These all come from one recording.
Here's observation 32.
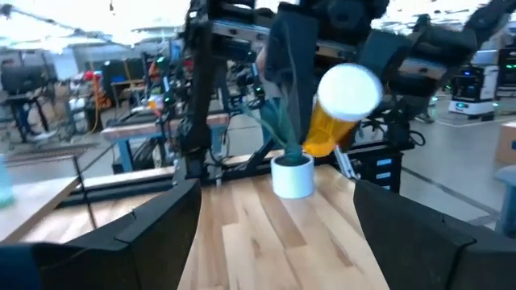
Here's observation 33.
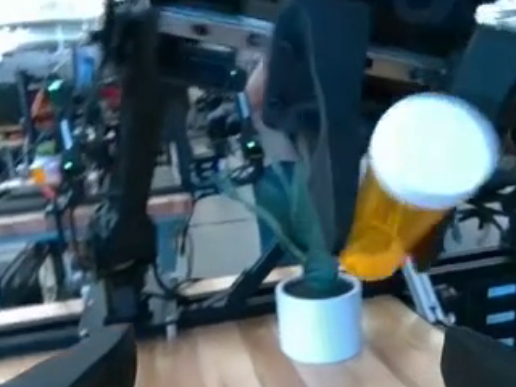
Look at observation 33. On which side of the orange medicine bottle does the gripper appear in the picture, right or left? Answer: left
